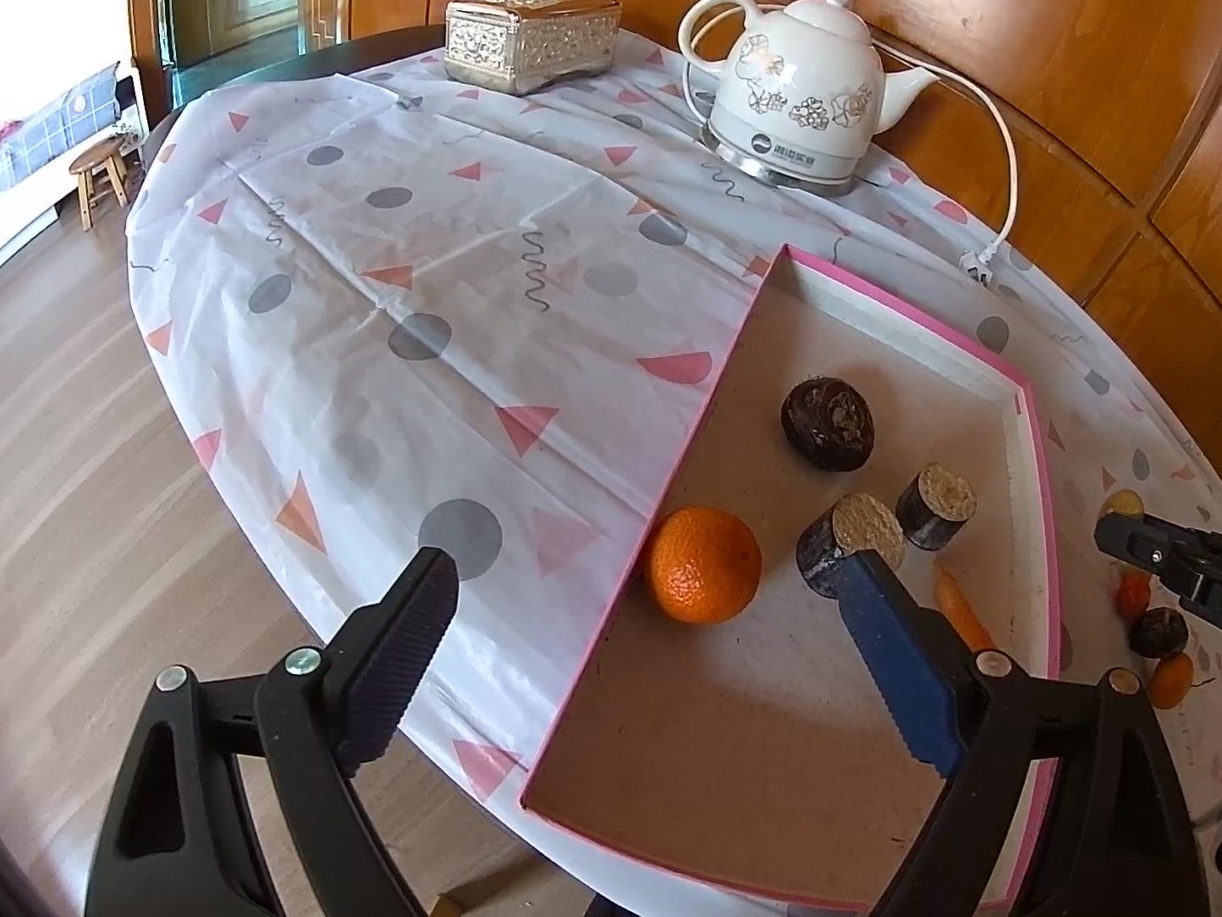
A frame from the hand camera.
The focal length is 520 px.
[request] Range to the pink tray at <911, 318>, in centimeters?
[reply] 28.0 centimeters
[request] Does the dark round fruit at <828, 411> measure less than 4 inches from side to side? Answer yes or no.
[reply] Yes
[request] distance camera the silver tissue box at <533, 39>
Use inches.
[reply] 15.7 inches
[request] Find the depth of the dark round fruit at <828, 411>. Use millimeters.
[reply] 211 millimeters
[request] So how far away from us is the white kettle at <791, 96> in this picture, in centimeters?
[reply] 35.0 centimeters
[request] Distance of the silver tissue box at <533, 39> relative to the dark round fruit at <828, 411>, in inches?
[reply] 17.3 inches
